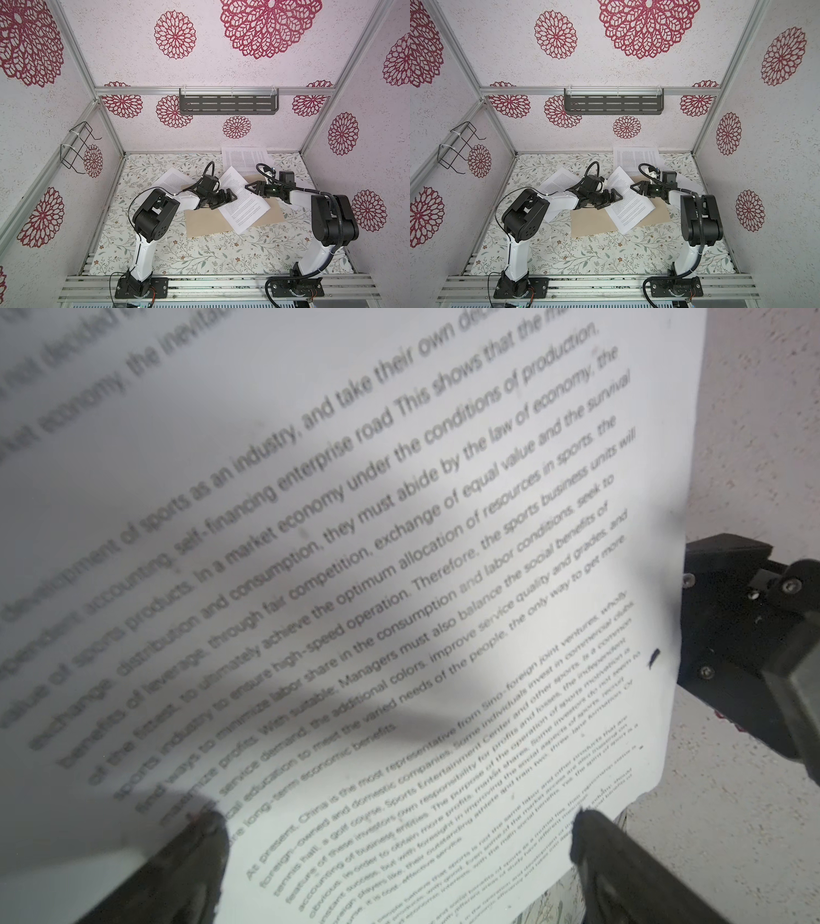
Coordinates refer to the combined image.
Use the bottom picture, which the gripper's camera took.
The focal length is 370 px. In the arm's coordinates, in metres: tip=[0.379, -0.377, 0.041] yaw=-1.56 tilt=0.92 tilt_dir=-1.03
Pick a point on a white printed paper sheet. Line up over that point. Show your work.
White printed paper sheet: pixel (366, 522)
Where the gripper would land: (334, 796)
Error right in the picture ≈ -0.011 m (measured in the arm's xy plane; from this camera angle, the point appears right of the landing spot)
Error up in the picture ≈ 0.072 m
Picture right, in the arm's axes = (cos(yaw), sin(yaw)) = (cos(-1.56), sin(-1.56)) = (0.011, -1.000)
Picture up, in the arm's axes = (-sin(yaw), cos(yaw)) = (1.000, 0.011)
Move = error right × picture right + error up × picture up = -0.011 × (0.011, -1.000) + 0.072 × (1.000, 0.011) = (0.072, 0.012) m
New position = tip + move = (0.379, -0.377) + (0.072, 0.012) = (0.451, -0.365) m
Distance to move = √(0.072² + 0.012²) = 0.073 m
Lined up to begin with (within 0.02 m)? 0.073 ≥ 0.02, so no
